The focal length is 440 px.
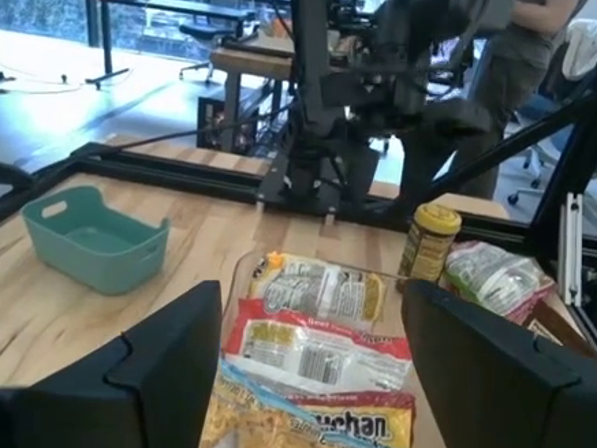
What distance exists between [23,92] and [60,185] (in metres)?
3.82

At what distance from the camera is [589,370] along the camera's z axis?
0.07 m

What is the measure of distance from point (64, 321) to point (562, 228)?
24.51 inches

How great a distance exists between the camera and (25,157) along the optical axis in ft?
8.67

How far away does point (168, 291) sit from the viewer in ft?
1.58

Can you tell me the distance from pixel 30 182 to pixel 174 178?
0.663 ft

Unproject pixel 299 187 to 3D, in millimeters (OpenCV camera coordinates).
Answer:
(1, -55, 672)

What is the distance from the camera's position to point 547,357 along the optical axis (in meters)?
0.07

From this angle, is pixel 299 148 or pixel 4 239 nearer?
pixel 4 239

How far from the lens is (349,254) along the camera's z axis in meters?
0.60

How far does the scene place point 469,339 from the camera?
0.259ft

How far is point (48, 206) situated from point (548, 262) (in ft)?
2.20

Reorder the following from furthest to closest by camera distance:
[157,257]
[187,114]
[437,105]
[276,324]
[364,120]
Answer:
[187,114] > [157,257] > [364,120] > [437,105] > [276,324]

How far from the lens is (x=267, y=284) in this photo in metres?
0.36

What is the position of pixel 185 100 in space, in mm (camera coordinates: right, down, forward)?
(-1065, -1159, 4095)

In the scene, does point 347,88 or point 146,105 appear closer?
point 347,88

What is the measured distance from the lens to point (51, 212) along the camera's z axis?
0.53 meters

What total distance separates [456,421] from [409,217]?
604mm

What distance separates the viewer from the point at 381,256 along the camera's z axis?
2.003 ft

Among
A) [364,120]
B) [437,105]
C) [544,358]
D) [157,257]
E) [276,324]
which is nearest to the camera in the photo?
[544,358]

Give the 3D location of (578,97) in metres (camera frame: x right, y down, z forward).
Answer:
(0.349, -0.158, 0.563)

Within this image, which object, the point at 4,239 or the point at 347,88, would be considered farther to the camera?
the point at 4,239

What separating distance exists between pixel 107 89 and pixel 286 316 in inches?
171.89
